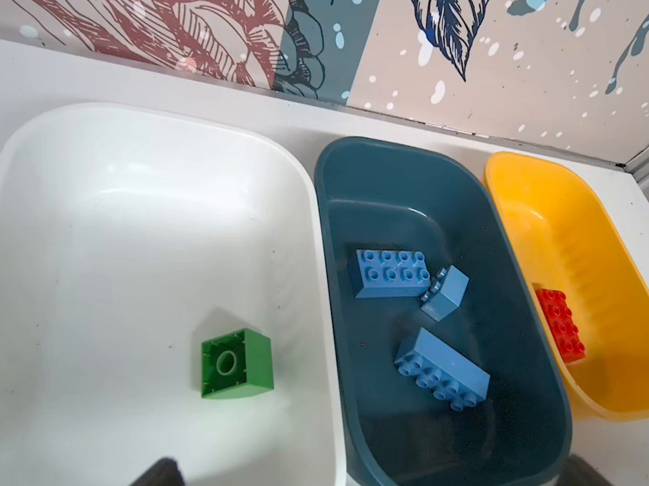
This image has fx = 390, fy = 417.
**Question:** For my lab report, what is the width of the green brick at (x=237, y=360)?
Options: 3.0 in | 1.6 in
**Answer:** 1.6 in

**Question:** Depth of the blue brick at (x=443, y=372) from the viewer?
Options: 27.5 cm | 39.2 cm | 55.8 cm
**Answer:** 27.5 cm

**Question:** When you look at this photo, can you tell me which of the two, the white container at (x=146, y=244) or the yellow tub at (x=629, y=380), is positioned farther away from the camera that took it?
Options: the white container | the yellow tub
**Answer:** the yellow tub

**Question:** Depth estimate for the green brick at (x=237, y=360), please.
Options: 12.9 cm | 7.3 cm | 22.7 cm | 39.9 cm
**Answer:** 22.7 cm

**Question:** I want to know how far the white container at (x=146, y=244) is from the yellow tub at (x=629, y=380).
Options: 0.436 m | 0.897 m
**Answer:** 0.436 m

